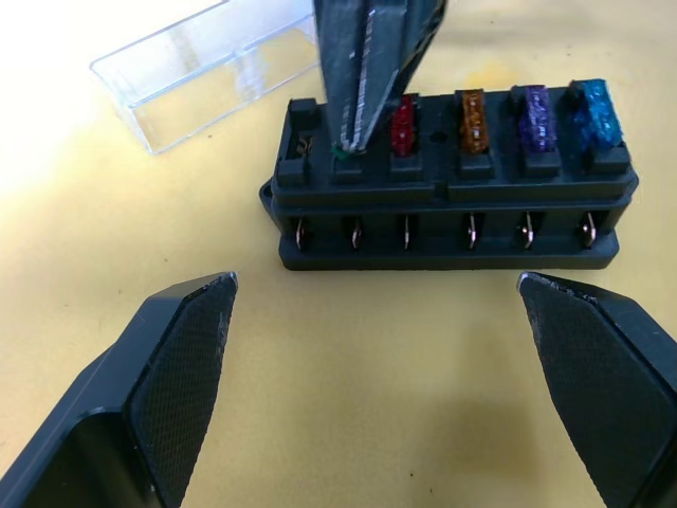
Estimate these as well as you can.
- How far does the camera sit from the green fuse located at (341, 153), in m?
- Estimated at 0.106m.
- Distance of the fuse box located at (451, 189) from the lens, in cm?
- The camera is 10.5cm from the fuse box located at (451, 189).
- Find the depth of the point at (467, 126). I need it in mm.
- It's about 107mm away.
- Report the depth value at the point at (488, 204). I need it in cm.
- About 10.8cm from the camera.
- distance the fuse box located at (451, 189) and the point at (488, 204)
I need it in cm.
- Estimated: 1.1cm.
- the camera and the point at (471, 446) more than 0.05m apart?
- Yes
